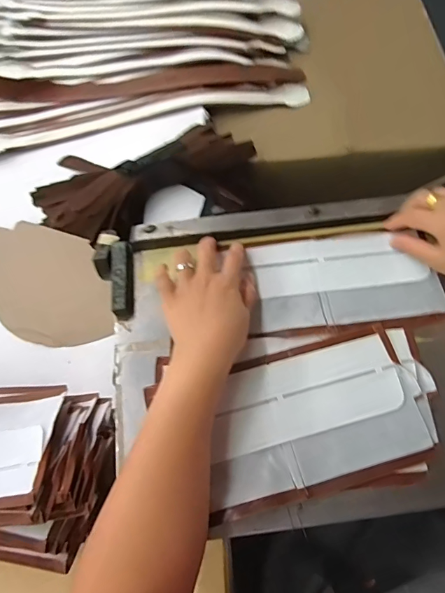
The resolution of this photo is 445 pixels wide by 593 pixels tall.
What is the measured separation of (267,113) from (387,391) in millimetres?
576

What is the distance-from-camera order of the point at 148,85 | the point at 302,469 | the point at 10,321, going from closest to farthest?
1. the point at 302,469
2. the point at 10,321
3. the point at 148,85

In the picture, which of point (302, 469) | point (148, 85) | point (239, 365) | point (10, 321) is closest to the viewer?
point (302, 469)

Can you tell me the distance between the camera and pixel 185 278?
38.0 centimetres

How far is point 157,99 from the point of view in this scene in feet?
2.468

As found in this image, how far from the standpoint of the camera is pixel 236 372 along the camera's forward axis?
1.208 feet

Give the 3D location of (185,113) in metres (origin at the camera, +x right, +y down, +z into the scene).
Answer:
(-0.064, -0.317, 0.720)

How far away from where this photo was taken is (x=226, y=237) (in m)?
0.445

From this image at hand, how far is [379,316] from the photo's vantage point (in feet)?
1.303

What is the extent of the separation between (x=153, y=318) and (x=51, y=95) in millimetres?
578

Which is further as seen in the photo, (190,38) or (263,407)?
(190,38)

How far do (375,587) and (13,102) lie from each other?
92.2cm

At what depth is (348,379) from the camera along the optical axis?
36.5 centimetres

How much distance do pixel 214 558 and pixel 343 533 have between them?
0.487 ft

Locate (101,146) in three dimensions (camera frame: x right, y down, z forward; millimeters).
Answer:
(-206, -254, 707)

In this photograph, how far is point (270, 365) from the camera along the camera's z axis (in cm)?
37.1

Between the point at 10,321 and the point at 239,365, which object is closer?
the point at 239,365

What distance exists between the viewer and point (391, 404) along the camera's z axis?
35.0cm

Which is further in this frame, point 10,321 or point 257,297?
point 10,321

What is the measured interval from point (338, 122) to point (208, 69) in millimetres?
265

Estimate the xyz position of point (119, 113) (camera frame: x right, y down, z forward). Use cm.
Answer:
(-18.3, -32.7, 74.4)

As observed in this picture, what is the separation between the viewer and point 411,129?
70.5cm

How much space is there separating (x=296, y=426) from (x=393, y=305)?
15.8 cm
